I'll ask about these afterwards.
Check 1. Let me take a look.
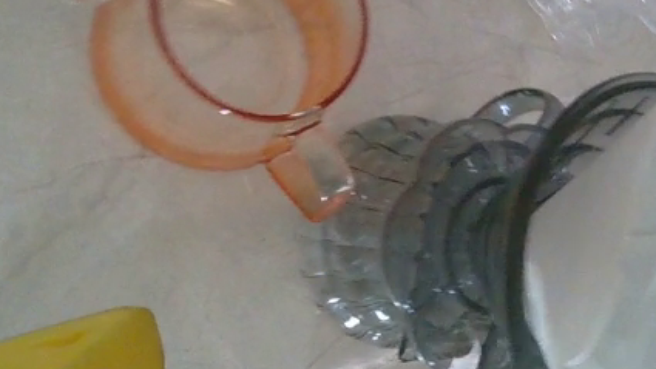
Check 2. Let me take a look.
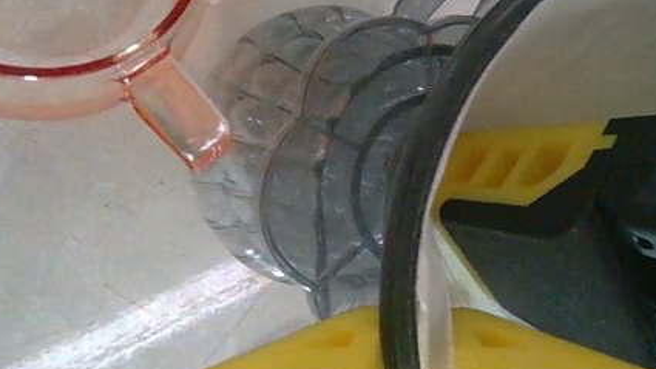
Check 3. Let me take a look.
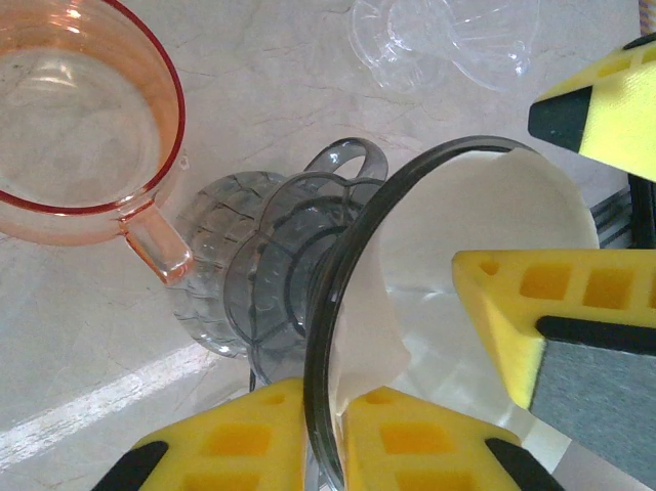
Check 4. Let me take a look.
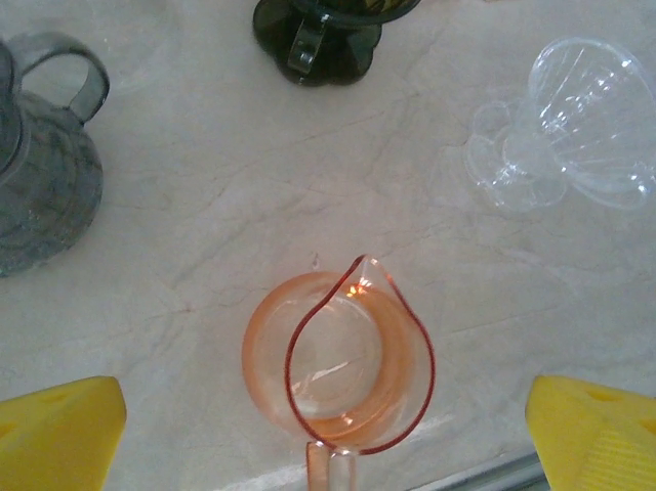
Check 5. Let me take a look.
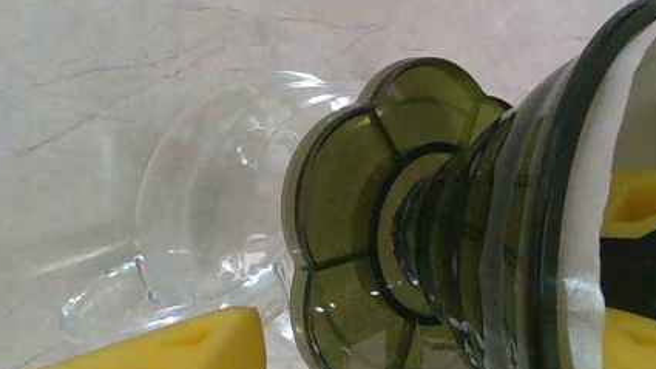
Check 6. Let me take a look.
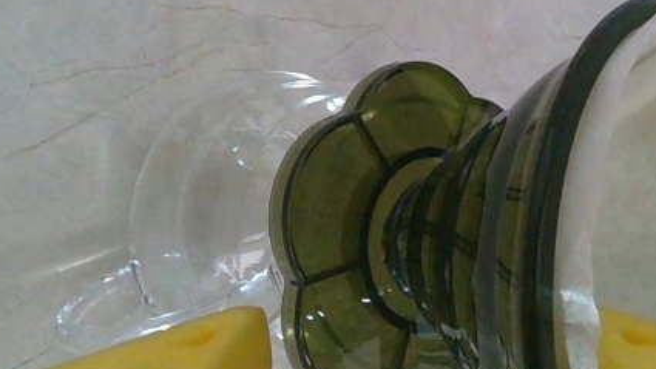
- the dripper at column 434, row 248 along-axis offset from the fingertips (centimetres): 3.3
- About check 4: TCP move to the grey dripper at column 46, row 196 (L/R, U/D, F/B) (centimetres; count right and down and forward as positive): -13.8, -0.8, 12.2
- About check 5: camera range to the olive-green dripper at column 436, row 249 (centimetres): 13.4
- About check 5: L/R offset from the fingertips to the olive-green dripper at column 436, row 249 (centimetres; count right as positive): 0.5
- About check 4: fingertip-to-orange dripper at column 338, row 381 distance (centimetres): 18.5
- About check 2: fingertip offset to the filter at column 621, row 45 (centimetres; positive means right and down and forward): 4.1, -3.1, 4.6
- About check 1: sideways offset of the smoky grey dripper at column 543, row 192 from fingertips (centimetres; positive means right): 3.2
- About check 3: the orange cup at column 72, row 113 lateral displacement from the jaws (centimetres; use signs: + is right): -12.5
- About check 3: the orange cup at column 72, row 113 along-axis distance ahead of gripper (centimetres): 14.1
